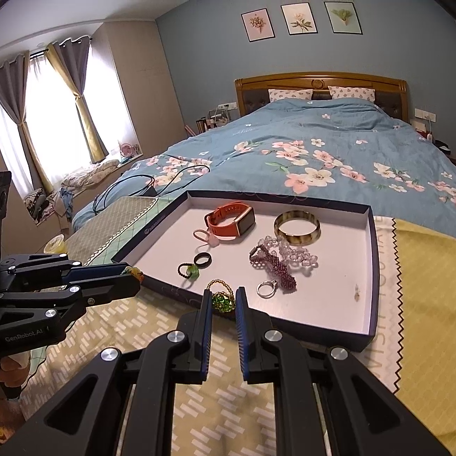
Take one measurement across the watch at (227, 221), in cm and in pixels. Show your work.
Actual span: about 6.5 cm
Edges: (208, 229), (253, 212)
Span in pixels = sqrt((253 - 208)^2 + (229 - 212)^2) = 48 px
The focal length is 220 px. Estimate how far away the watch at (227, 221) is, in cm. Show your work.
Depth = focal length * actual span / span in pixels = 220 * 6.5 / 48 = 29.8 cm
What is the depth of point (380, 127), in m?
1.049
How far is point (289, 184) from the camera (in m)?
0.494
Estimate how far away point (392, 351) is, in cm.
12.3
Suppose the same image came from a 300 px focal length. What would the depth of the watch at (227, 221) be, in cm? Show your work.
Depth = focal length * actual span / span in pixels = 300 * 6.5 / 48 = 40.6 cm
